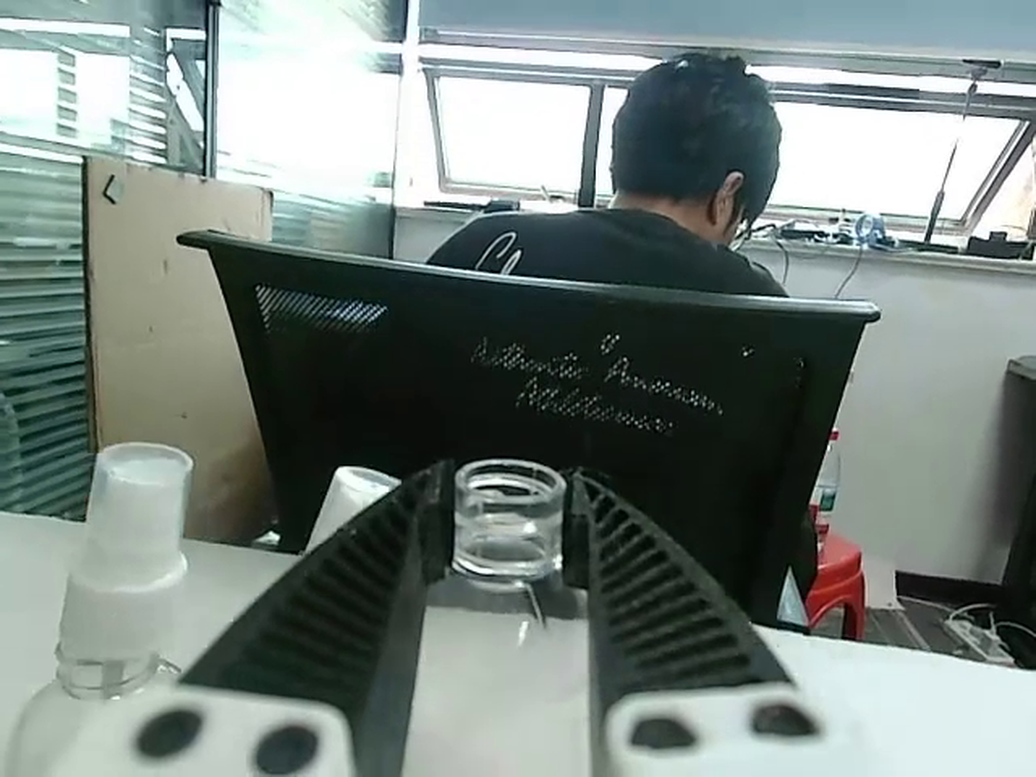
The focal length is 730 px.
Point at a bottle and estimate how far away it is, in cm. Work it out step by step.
Location: (127, 573)
Endpoints: (63, 603), (168, 636)
Size in the image = sqrt((168 - 63)^2 + (636 - 603)^2) = 110 px
Actual size: about 2.2 cm
Distance from the camera = focal length * actual size / size in the image = 730 * 2.2 / 110 = 14.6 cm
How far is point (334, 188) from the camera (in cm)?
179.5
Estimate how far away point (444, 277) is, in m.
0.47
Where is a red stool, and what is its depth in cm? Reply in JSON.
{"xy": [839, 586], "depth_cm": 124.1}
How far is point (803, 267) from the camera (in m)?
1.94
